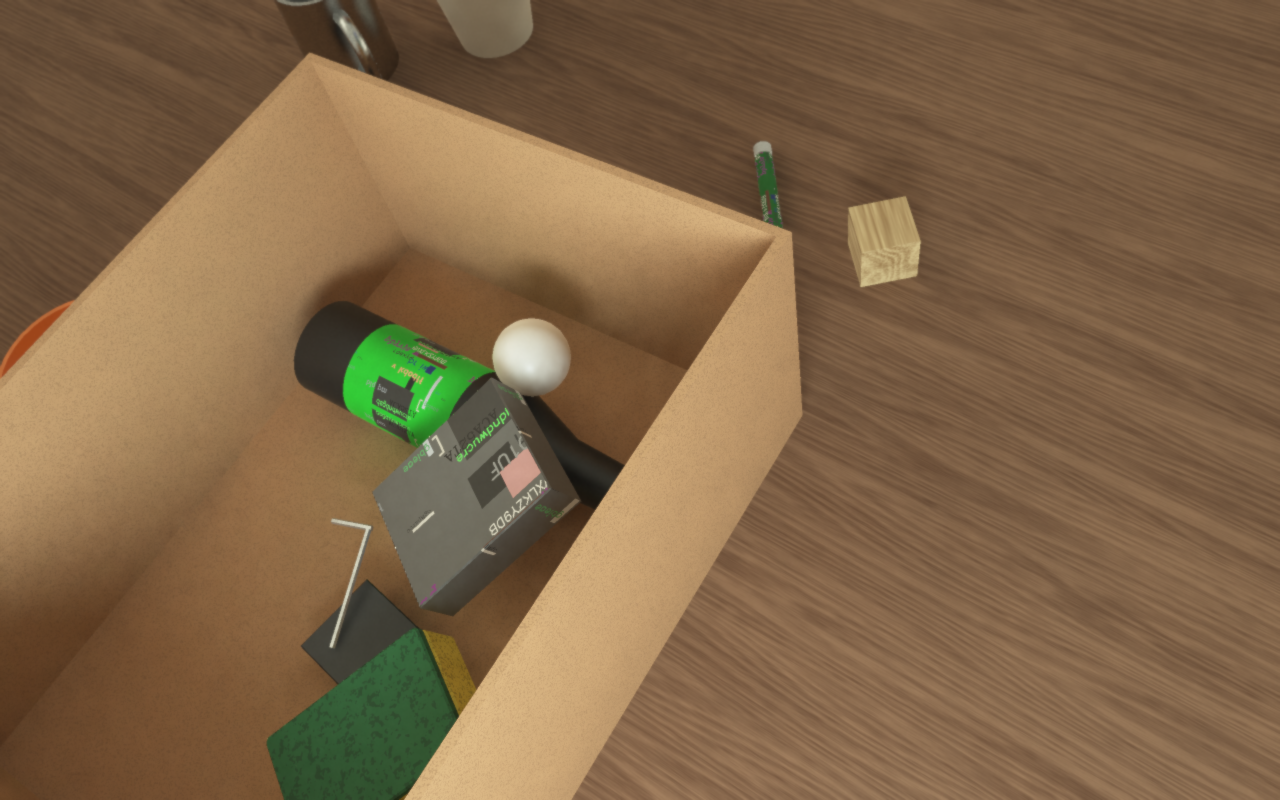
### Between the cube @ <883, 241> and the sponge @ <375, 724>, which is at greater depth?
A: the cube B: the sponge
A: the cube

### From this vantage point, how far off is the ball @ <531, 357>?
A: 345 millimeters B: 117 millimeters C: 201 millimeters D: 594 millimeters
D: 594 millimeters

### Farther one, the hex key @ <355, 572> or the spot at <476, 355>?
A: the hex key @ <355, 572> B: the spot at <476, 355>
B: the spot at <476, 355>

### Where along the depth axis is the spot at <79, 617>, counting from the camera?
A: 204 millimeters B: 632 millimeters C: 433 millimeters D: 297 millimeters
B: 632 millimeters

